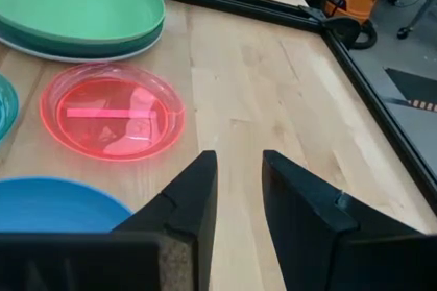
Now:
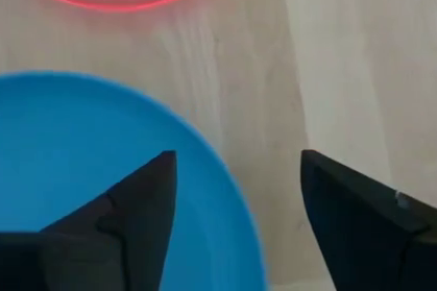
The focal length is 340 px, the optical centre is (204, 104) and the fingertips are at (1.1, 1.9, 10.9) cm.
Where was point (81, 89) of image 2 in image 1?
[76, 191]
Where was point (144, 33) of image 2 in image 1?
[116, 176]
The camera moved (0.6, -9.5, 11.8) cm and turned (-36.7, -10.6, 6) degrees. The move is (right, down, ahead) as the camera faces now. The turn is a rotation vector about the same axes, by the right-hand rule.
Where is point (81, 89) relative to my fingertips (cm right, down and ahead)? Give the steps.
Match in image 1: (76, 191)
Lens distortion: small
With the camera's turn undone = (76, 191) rotated by (36.7, 10.6, -6) degrees = (140, -25)
Shift in y = -25 - 89 = -114 px
Pixels from centre = -25 - 104 = -129 px
Depth = (focal length × move down - pixels from centre × move ahead) / shift = (340 × (-9.5) - (-129) × 11.8) / (-114) = (-3230 - (-1522.2)) / (-114) = -1707.8 / (-114) = 15.0 cm
Right of the camera = (x - centre x) × depth / focal length = (81 - 204) × 15.0 / 340 = -5.4 cm
Down from the camera = (y - centre y) × depth / focal length = (89 - 104) × 15.0 / 340 = -0.7 cm
Offset = (right, down, depth) - fingertips = (-5.4, -0.7, 15.0) - (1.1, 1.9, 10.9) = (-6.5, -2.6, 4.1) cm
Is that point where the fingertips would close? no
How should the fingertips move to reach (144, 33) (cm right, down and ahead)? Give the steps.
Match in image 1: (116, 176)
Lens distortion: small
With the camera's turn undone = (116, 176) rotated by (36.7, 10.6, -6) degrees = (175, -46)
Shift in y = -46 - 33 = -79 px
Pixels from centre = -46 - 104 = -150 px
Depth = (focal length × move down - pixels from centre × move ahead) / shift = (340 × (-9.5) - (-150) × 11.8) / (-79) = (-3230 - (-1770)) / (-79) = -1460 / (-79) = 18.5 cm
Right of the camera = (x - centre x) × depth / focal length = (144 - 204) × 18.5 / 340 = -3.3 cm
Down from the camera = (y - centre y) × depth / focal length = (33 - 104) × 18.5 / 340 = -3.9 cm
Offset = (right, down, depth) - fingertips = (-3.3, -3.9, 18.5) - (1.1, 1.9, 10.9) = (-4.4, -5.8, 7.6) cm
Is that point where the fingertips would close? no
